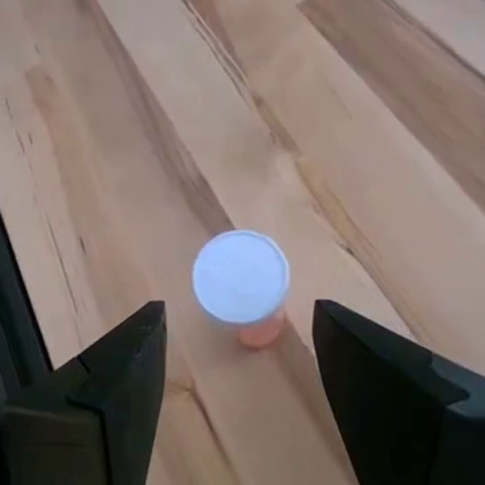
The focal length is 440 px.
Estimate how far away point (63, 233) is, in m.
0.20
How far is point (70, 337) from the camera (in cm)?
18.5
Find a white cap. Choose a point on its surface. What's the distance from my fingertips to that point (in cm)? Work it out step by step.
Where the fingertips would meet: pixel (247, 316), depth ≈ 10.9 cm
White cap: pixel (240, 275), depth ≈ 11.6 cm
Ahead = object depth - fingertip depth = 11.6 - 10.9 = 0.7 cm
Right of the fingertips ≈ -0.1 cm
Down from the fingertips ≈ -1.0 cm
Total distance = sqrt(ahead^2 + right^2 + down^2) = sqrt(0.7^2 + (-0.1)^2 + (-1.0)^2) = 1.2 cm
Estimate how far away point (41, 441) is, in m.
0.04
